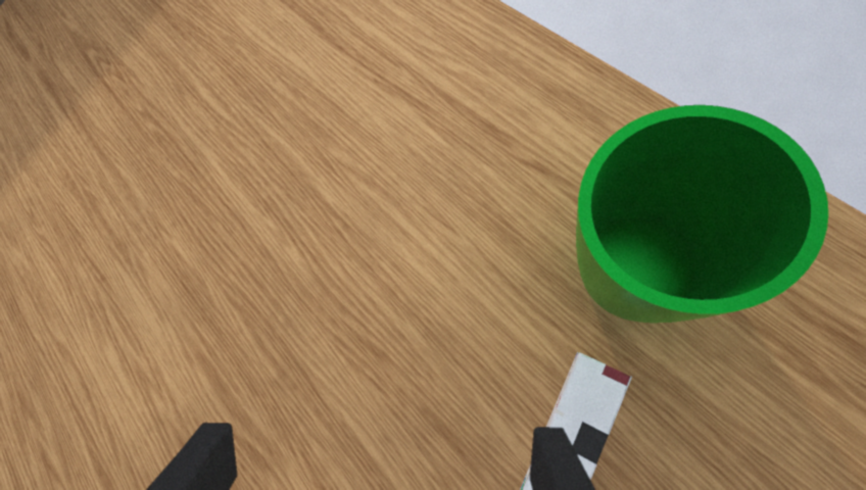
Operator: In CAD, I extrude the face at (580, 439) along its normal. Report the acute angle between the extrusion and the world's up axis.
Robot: Approximately 0°.
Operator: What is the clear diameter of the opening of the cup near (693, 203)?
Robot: Approximately 2.4 inches.
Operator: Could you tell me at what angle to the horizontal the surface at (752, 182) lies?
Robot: Approximately 89°.
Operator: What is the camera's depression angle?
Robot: Approximately 68°.
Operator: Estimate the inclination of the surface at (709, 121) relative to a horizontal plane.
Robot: Approximately 89°.
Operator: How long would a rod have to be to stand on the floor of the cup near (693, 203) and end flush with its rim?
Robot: Approximately 4.0 inches.
